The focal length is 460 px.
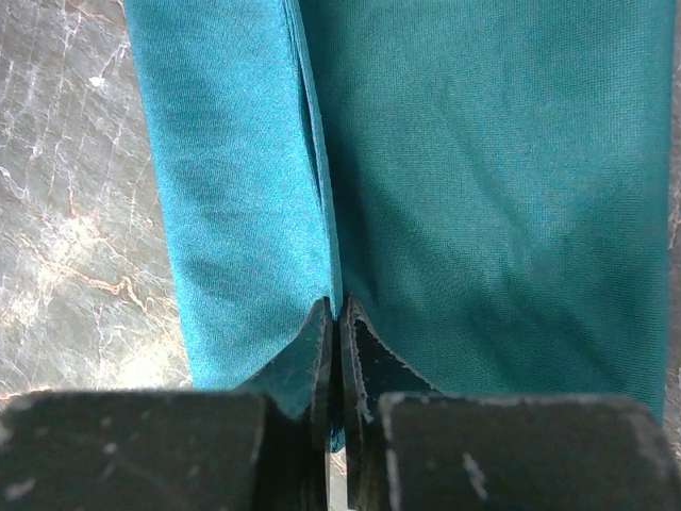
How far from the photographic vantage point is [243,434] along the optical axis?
0.033 m

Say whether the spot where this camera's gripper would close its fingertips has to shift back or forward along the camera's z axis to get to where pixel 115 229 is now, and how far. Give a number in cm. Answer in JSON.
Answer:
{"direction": "forward", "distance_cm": 3.7}

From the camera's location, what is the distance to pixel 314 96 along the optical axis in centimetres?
13.8

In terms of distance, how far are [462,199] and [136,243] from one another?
128 millimetres

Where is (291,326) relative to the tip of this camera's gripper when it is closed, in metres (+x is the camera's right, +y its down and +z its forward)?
(-0.016, 0.006, 0.003)

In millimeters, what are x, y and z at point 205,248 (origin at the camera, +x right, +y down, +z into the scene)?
(-45, -2, 154)

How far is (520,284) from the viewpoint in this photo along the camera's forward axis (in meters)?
0.133

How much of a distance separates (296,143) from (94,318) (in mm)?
124

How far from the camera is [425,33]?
0.433 feet

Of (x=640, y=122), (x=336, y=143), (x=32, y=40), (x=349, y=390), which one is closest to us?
(x=349, y=390)

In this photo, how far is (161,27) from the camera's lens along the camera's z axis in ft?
0.481

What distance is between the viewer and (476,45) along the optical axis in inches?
5.05

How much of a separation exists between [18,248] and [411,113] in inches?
7.25

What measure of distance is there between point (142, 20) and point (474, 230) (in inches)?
4.91

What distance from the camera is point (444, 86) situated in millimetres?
133

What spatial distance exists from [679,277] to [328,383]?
105 millimetres

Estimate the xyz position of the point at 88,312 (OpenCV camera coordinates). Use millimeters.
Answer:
(-108, 25, 198)

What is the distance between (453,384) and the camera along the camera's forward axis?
0.472 ft

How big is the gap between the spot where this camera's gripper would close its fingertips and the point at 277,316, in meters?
0.021

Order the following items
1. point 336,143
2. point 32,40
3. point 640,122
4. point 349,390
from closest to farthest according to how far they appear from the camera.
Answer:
point 349,390 → point 640,122 → point 336,143 → point 32,40

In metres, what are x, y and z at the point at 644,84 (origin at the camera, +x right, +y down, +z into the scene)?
(0.078, -0.044, 0.117)

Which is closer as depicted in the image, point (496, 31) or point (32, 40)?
point (496, 31)

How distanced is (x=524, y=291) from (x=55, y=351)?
0.200 meters

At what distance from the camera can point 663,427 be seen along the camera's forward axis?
5.20 inches

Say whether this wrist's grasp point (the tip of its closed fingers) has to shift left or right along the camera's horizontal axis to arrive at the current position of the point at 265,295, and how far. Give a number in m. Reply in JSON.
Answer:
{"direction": "left", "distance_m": 0.024}

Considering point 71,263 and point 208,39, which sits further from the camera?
point 71,263

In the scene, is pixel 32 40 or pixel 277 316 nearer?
pixel 277 316
